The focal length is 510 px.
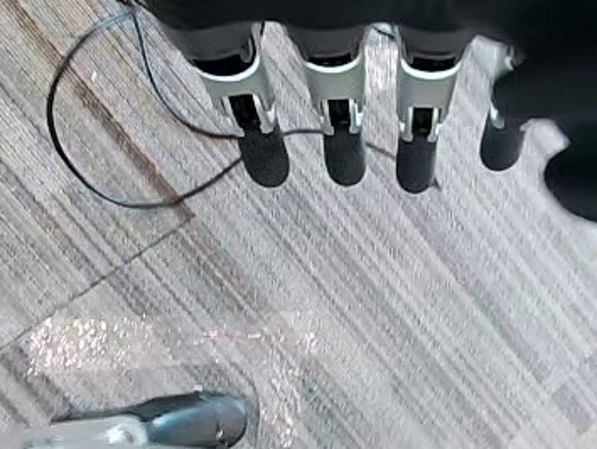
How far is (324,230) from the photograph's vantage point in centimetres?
58.3

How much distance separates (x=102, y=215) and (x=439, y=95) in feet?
1.606

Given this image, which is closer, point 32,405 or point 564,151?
point 564,151

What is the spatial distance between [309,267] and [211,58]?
467 mm

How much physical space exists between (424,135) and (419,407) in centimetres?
47.8

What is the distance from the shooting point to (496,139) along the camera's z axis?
0.520ft

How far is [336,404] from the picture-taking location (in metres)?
0.563

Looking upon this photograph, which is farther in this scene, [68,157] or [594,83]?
[68,157]

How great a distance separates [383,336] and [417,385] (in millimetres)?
69

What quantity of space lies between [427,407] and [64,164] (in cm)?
47.5

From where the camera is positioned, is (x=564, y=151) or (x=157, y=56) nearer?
(x=564, y=151)

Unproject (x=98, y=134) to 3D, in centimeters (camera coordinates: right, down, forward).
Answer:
(-20.7, -9.4, 57.4)

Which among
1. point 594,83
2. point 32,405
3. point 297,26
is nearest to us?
point 594,83

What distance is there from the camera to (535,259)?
0.592 meters

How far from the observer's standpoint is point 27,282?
1.832 ft

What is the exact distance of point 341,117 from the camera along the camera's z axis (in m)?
0.165

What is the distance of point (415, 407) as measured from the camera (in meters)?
0.566

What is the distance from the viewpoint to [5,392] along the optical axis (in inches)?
21.54

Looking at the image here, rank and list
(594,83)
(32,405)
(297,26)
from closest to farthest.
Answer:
(594,83) < (297,26) < (32,405)

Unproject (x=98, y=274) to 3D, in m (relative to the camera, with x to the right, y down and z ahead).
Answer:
(-0.207, 0.053, 0.564)

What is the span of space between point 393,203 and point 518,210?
15.7 centimetres

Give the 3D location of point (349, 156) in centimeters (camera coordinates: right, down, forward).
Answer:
(1.9, -2.4, 18.1)

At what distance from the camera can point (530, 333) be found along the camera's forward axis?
1.911ft
